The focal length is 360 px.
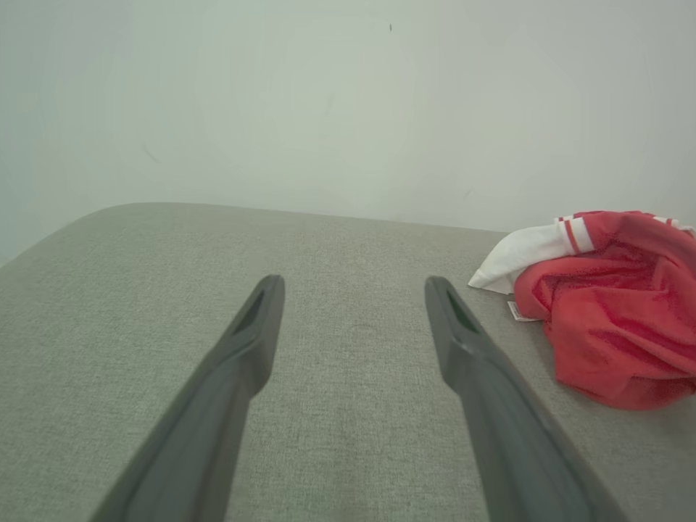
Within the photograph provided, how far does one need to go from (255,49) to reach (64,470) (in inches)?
23.23

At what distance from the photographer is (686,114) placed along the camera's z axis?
23.63 inches

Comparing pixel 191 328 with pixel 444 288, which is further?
pixel 191 328

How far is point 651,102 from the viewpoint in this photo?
1.945ft

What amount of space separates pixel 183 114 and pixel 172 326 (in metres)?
0.47

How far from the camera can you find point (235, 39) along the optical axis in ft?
1.80

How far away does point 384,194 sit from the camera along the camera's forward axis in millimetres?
663

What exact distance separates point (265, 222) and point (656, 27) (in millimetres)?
686

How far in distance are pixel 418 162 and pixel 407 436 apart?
0.53 m

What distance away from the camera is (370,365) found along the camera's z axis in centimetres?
24.3

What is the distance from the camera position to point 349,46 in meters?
0.56

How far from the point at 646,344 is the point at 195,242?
15.49 inches

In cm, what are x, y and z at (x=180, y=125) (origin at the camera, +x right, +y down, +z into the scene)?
(-29.0, -23.5, 60.4)

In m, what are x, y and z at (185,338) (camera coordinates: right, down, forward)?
(-0.118, 0.056, 0.250)

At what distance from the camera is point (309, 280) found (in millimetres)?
322

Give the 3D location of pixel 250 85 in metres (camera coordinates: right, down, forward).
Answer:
(-0.160, -0.289, 0.579)

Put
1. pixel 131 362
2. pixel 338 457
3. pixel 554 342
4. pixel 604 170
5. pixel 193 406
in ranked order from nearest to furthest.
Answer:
pixel 193 406, pixel 338 457, pixel 131 362, pixel 554 342, pixel 604 170

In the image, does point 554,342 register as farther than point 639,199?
No

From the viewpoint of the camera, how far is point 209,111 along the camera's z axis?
0.59 meters

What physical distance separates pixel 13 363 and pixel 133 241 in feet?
0.59

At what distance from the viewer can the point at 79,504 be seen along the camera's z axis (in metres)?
0.16

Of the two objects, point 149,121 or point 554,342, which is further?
point 149,121

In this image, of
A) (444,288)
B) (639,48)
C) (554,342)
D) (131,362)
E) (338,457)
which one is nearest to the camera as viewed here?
(444,288)
